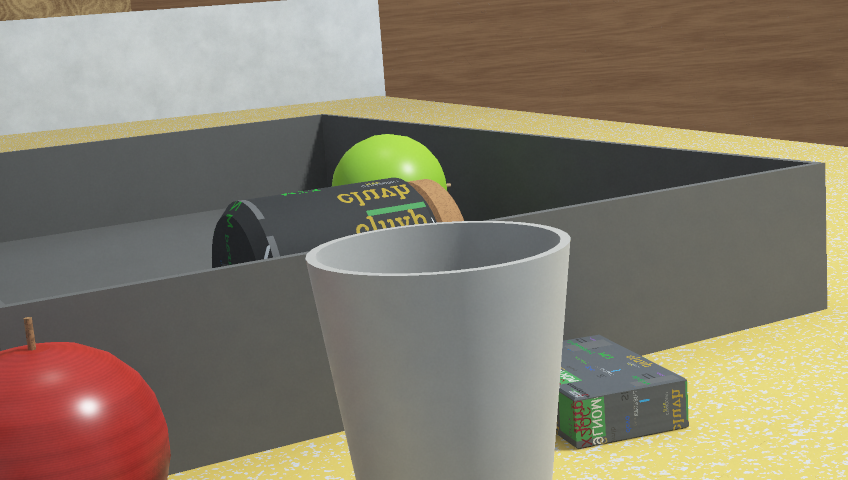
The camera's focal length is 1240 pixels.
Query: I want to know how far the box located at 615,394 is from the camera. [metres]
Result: 0.465 meters
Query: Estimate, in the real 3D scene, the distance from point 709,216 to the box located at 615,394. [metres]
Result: 0.152 meters
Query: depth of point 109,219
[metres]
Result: 1.048 meters
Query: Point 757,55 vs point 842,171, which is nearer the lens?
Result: point 842,171
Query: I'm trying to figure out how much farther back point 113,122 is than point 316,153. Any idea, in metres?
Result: 1.054 meters
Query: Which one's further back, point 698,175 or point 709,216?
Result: point 698,175
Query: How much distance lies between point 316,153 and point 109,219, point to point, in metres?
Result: 0.197 meters
